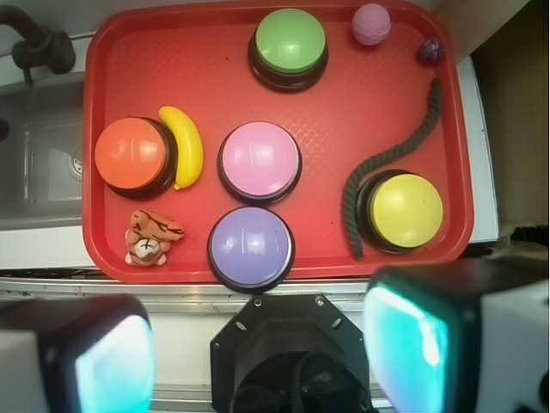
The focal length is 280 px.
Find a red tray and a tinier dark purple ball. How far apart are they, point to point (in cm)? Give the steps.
Red tray: at (120, 69), depth ≈ 33.1 cm
Tinier dark purple ball: at (430, 51), depth ≈ 31.1 cm
Offset across the image ≈ 36.8 cm
Depth offset = 33.1 - 31.1 = 2.0 cm
Total distance = sqrt(offset across the image^2 + depth offset^2) = sqrt(36.8^2 + 2.0^2) = 36.9 cm
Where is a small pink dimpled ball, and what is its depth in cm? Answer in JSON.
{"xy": [371, 23], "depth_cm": 30.1}
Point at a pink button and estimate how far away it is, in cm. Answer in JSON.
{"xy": [258, 159], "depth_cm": 29.2}
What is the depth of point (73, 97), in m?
0.348
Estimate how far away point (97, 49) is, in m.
0.328
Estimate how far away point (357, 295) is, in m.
0.310
